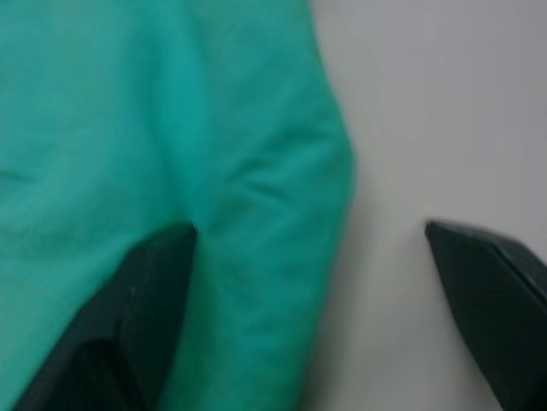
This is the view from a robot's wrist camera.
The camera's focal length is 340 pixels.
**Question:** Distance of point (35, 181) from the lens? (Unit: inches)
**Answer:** 3.9in

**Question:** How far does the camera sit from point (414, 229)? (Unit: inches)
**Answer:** 4.0in

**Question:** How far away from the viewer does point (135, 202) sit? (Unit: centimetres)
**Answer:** 9.6cm

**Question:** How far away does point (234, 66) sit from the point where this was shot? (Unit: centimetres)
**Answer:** 10.6cm

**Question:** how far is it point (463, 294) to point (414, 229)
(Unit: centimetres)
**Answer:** 2.7cm

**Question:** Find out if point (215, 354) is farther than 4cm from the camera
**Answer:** yes

